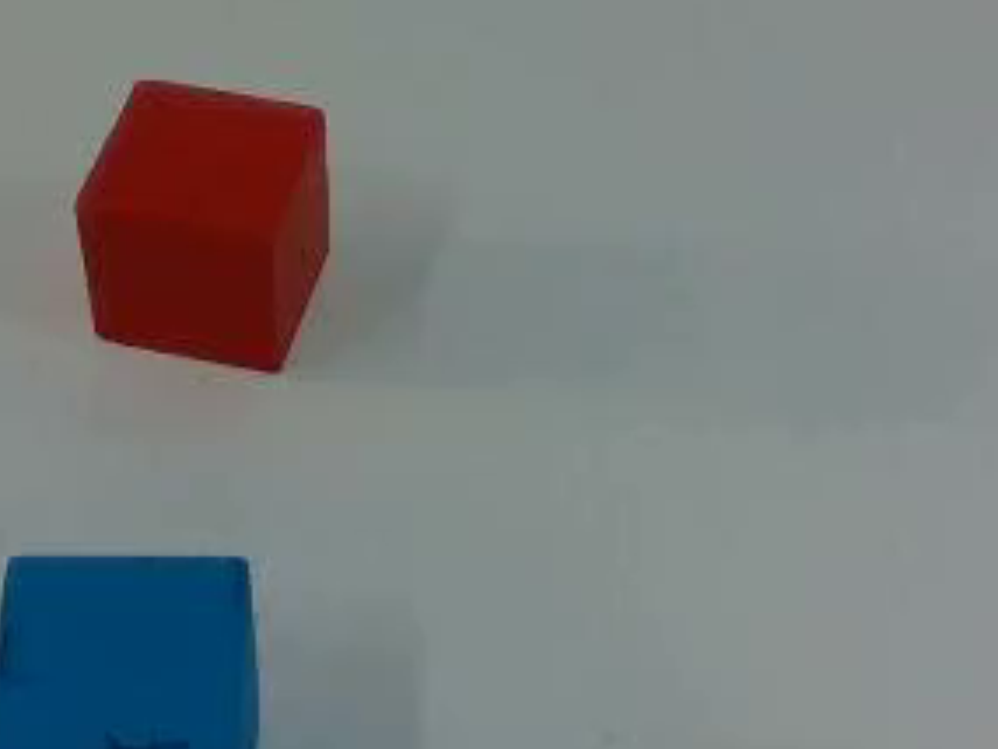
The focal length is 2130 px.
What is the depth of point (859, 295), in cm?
53.8
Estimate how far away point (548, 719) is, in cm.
45.9
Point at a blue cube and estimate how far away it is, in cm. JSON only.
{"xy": [120, 719], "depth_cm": 40.2}
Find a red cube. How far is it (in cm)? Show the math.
Pixel: (204, 225)
Opposite edges: (181, 354), (225, 92)
Apparent size = sqrt((225 - 181)^2 + (354 - 92)^2) = 266 px
True size: about 6.5 cm
Distance from the camera = focal length * true size / apparent size = 2130 * 6.5 / 266 = 52.0 cm
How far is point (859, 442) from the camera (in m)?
0.506
